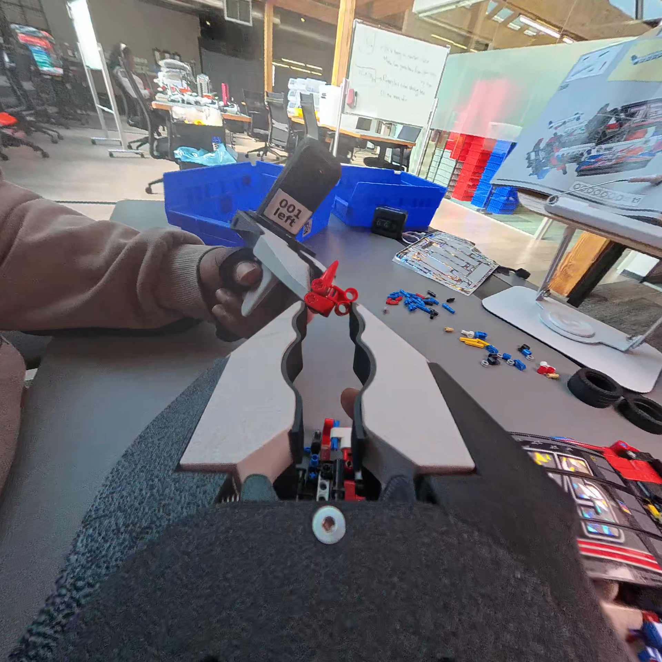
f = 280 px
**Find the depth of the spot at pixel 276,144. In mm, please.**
4281 mm

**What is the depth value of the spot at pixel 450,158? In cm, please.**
485.0 cm

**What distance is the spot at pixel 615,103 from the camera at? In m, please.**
0.348 m

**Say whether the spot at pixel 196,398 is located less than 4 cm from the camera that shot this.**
no

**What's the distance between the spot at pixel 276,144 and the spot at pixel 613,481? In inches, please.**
203.4 in

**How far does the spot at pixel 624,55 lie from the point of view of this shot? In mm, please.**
353 mm

